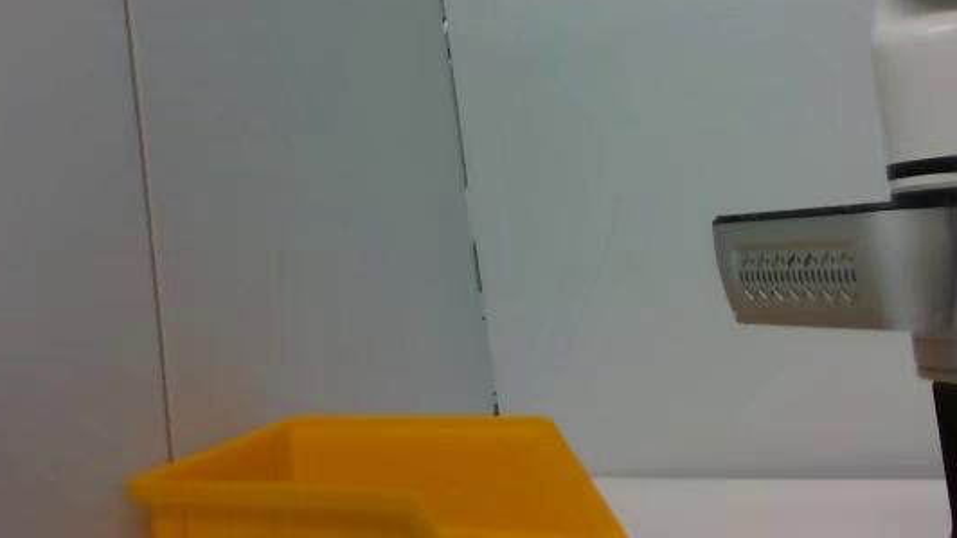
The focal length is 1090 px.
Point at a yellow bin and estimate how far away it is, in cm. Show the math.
Location: (459, 470)
Endpoints: (137, 477), (589, 477)
Span in the image = 589 − 137 = 452 px
Real span ≈ 24.3 cm
Distance from the camera = focal length × real span ÷ span in the image = 1090 × 24.3 ÷ 452 = 58.6 cm
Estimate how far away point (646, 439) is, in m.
0.94
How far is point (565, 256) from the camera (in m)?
0.97
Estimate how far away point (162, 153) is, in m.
0.67
